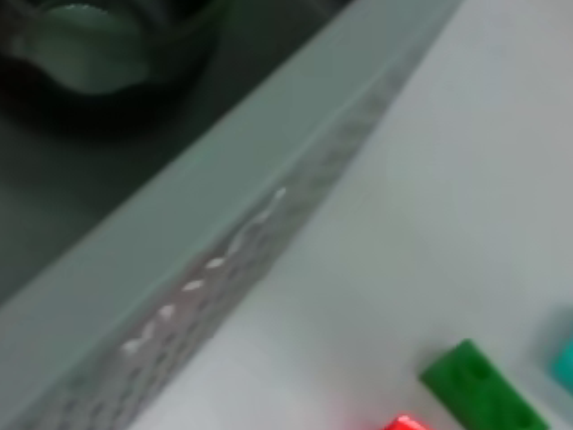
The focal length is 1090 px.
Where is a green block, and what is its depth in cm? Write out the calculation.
Pixel: (462, 378)
Endpoints: (462, 422), (507, 381)
Size in the image = sqrt((507 - 462)**2 + (422 - 381)**2) = 61 px
Physical size ~ 1.7 cm
Depth = focal length * physical size / size in the image = 1090 * 1.7 / 61 = 30.4 cm
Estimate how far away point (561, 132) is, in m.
0.358
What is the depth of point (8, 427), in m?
0.112
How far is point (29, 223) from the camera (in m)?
0.300
